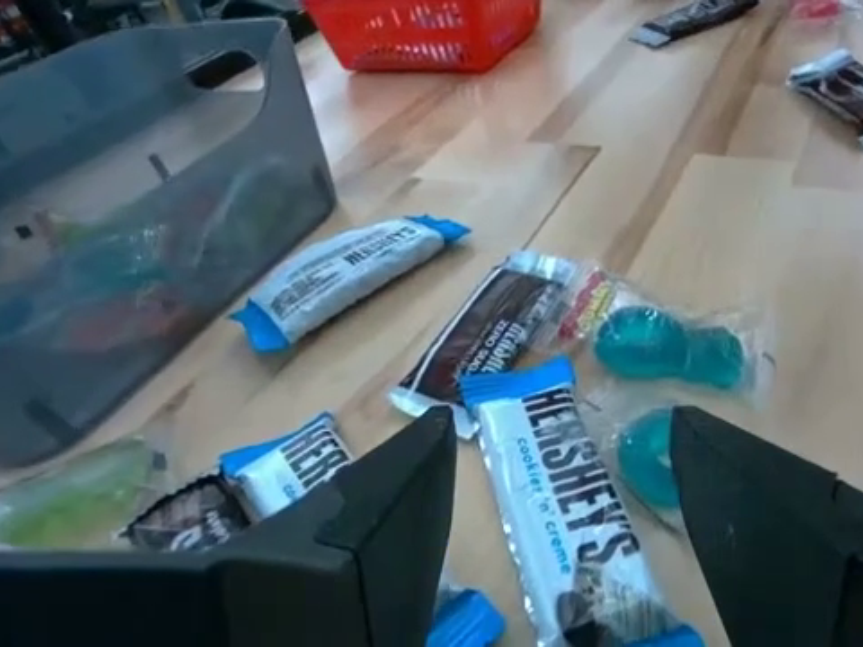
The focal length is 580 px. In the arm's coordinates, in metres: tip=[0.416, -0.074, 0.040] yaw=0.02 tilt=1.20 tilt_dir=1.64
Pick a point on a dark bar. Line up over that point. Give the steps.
Dark bar: at (491, 331)
Going straight down, the gripper lands at: (576, 528)
Gap right in the picture: about -0.022 m
Gap up in the picture: about 0.069 m
Picture right, in the arm's axes = (cos(yaw), sin(yaw)) = (cos(0.02), sin(0.02)) = (1.000, 0.020)
Picture up, in the arm's axes = (-sin(yaw), cos(yaw)) = (-0.020, 1.000)
Move = gap right * picture right + gap up * picture up = -0.022 * (1.000, 0.020) + 0.069 * (-0.020, 1.000) = (-0.023, 0.069) m
Target = tip + move = (0.416, -0.074) + (-0.023, 0.069) = (0.393, -0.005) m
Length of the move = sqrt((-0.023)^2 + 0.069^2) = 0.073 m
Already lined up (within 0.02 m)? 0.073 >= 0.02, so no
